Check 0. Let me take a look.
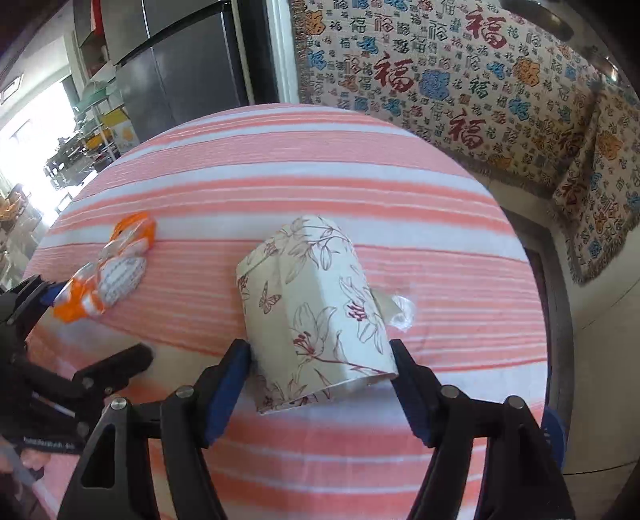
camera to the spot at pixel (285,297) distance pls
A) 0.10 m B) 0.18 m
A
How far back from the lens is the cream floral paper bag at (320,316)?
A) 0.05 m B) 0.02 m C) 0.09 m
C
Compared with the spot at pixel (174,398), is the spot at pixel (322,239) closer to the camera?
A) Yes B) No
B
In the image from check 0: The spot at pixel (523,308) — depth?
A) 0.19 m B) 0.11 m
B
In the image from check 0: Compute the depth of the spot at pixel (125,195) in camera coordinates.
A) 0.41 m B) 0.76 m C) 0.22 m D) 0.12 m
C
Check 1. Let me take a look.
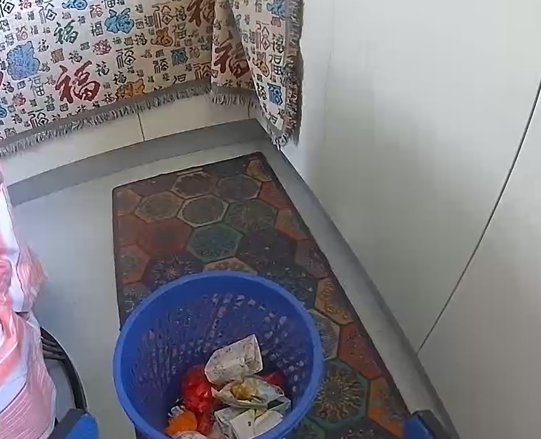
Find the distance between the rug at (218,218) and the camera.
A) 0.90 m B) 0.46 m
A
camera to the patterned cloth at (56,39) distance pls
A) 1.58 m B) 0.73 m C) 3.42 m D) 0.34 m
B
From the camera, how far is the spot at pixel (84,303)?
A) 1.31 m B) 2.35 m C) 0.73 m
C
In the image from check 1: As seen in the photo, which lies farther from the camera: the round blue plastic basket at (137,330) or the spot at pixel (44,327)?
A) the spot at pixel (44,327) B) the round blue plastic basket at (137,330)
A
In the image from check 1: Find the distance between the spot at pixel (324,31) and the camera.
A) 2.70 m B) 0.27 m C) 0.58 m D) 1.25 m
C
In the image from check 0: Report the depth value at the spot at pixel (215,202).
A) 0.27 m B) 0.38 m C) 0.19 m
C
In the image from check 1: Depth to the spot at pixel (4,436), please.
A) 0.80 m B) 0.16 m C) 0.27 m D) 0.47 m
C
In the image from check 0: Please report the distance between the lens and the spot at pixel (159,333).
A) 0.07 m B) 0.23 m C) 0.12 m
C
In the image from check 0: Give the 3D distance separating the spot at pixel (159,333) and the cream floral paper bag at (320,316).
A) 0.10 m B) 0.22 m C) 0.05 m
A
